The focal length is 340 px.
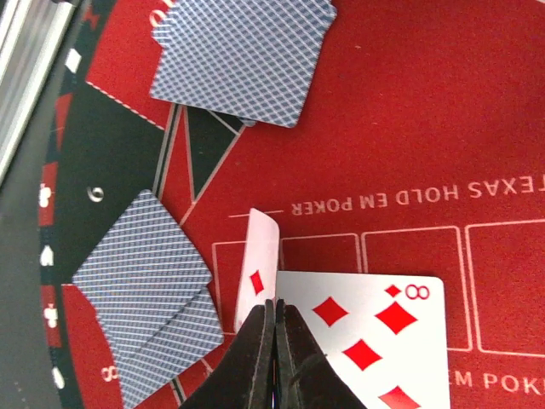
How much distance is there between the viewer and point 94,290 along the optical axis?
0.202 m

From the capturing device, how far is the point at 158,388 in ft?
0.610

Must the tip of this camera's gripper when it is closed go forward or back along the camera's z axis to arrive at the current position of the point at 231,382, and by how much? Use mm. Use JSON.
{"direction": "back", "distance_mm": 41}

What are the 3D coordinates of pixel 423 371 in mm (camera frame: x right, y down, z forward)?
(56, 61, 123)

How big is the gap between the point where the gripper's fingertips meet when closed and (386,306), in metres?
0.055

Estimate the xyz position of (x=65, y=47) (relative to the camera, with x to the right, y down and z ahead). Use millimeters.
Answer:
(-140, -107, 222)

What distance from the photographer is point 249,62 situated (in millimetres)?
155

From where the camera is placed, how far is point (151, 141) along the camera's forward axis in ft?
0.613

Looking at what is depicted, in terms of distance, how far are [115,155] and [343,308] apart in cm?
15.7

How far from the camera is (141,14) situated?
189mm

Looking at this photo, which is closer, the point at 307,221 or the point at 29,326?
the point at 307,221

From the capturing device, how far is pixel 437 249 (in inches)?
4.88

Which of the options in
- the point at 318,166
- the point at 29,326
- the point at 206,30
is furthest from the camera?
the point at 29,326

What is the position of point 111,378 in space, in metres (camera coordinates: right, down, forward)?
(-0.100, 0.106, 0.203)

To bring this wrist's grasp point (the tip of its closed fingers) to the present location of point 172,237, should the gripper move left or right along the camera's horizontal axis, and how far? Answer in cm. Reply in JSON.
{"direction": "left", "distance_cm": 5.4}

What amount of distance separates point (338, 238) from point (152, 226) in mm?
102

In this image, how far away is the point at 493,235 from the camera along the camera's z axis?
0.381 ft

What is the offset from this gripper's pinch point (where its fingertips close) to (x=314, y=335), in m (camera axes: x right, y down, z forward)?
(0.016, 0.021, 0.044)

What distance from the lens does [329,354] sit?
0.448ft

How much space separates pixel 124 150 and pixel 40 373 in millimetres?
179

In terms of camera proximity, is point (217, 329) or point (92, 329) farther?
point (92, 329)

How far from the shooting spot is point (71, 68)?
218 millimetres

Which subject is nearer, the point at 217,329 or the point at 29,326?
the point at 217,329

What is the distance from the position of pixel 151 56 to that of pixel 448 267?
0.182m

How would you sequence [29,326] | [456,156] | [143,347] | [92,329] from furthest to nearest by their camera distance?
[29,326]
[92,329]
[143,347]
[456,156]

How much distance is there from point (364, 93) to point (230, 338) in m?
0.129

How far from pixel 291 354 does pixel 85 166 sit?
0.201 m
